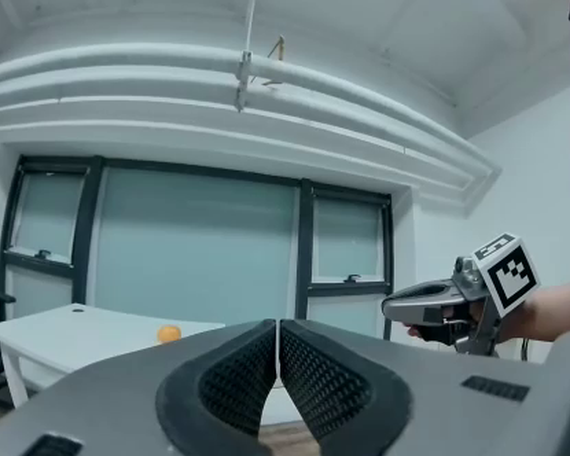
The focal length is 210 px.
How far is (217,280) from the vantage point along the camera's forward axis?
149.1 cm

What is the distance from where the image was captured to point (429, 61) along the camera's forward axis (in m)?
1.727

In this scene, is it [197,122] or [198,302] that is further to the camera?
[198,302]

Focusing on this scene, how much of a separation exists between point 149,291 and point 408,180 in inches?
93.23

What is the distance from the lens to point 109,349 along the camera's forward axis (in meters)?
0.545

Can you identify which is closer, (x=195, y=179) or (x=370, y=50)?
(x=195, y=179)

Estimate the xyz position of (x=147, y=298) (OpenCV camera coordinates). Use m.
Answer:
(-1.011, 0.536, 1.323)

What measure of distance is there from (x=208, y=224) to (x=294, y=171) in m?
0.782

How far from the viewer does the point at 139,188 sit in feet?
4.535

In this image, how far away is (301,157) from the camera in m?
1.436

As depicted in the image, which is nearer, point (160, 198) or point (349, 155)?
point (160, 198)

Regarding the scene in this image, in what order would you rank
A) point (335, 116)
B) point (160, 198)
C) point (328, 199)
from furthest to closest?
point (328, 199), point (160, 198), point (335, 116)

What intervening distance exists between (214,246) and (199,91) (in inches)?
41.72

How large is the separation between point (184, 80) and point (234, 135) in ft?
1.595

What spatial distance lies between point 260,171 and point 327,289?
1107 mm

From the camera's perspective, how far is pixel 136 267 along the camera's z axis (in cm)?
132.4

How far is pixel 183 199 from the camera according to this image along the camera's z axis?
58.16 inches

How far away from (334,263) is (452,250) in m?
1.347

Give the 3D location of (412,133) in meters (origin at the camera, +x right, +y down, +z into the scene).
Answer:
(0.984, -0.710, 1.363)

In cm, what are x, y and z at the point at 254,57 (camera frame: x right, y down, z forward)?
(-13.9, -82.4, 81.1)

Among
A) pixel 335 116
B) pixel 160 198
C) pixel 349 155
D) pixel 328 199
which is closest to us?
pixel 335 116

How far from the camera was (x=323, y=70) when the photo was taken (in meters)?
1.505

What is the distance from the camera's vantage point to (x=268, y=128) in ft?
4.396
